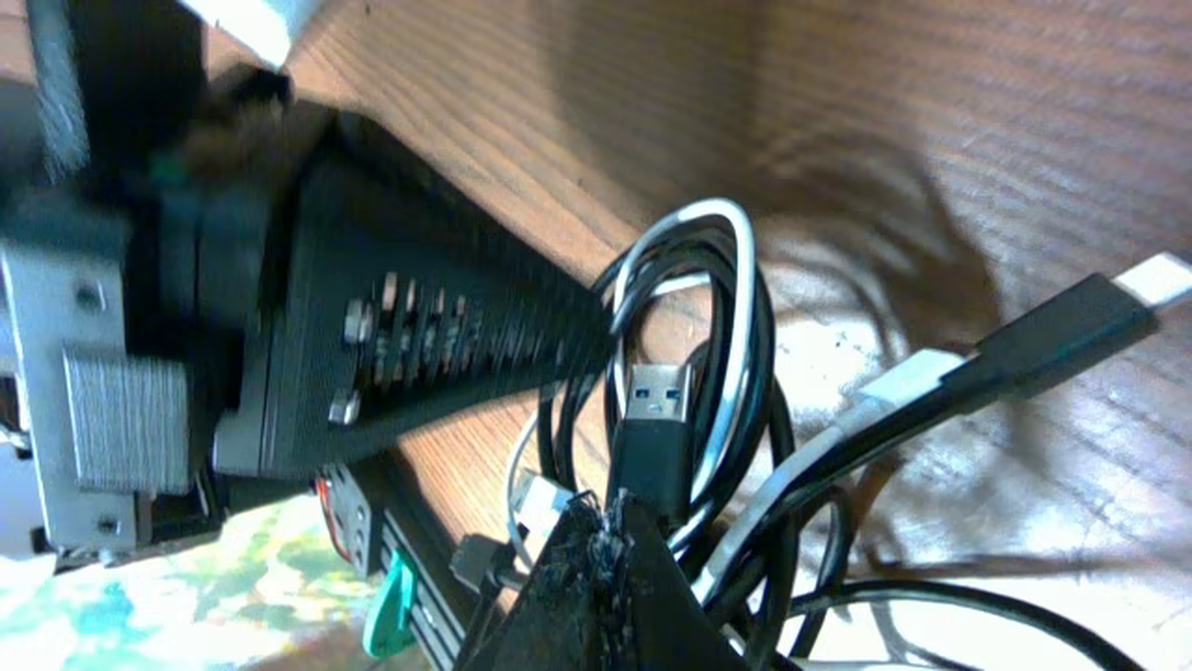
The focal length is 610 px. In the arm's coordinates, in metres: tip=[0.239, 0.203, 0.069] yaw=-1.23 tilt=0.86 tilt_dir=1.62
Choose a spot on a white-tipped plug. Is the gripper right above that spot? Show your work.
White-tipped plug: pixel (1153, 282)
Spot straight below the gripper: (668, 515)
Error right in the image ≈ 0.052 m
Error up in the image ≈ 0.042 m
Image right, in the arm's axes = (cos(yaw), sin(yaw)) = (cos(-1.23), sin(-1.23)) = (0.334, -0.942)
Image up, in the arm's axes = (-sin(yaw), cos(yaw)) = (0.942, 0.334)
Move = error right × image right + error up × image up = 0.052 × (0.334, -0.942) + 0.042 × (0.942, 0.334) = (0.057, -0.035) m
Goal = tip + move = (0.239, 0.203) + (0.057, -0.035) = (0.296, 0.168) m
Length of the move = √(0.057² + (-0.035)²) = 0.067 m
Lined up (within 0.02 m)? 0.067 ≥ 0.02, so no
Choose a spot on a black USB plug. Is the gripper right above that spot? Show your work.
Black USB plug: pixel (650, 403)
Spot straight below the gripper: (668, 515)
Error right in the image ≈ -0.012 m
Error up in the image ≈ 0.017 m
Image right, in the arm's axes = (cos(yaw), sin(yaw)) = (cos(-1.23), sin(-1.23)) = (0.334, -0.942)
Image up, in the arm's axes = (-sin(yaw), cos(yaw)) = (0.942, 0.334)
Move = error right × image right + error up × image up = -0.012 × (0.334, -0.942) + 0.017 × (0.942, 0.334) = (0.012, 0.017) m
Goal = tip + move = (0.239, 0.203) + (0.012, 0.017) = (0.251, 0.220) m
Length of the move = √(0.012² + 0.017²) = 0.021 m
Lined up (within 0.02 m)? 0.021 ≥ 0.02, so no
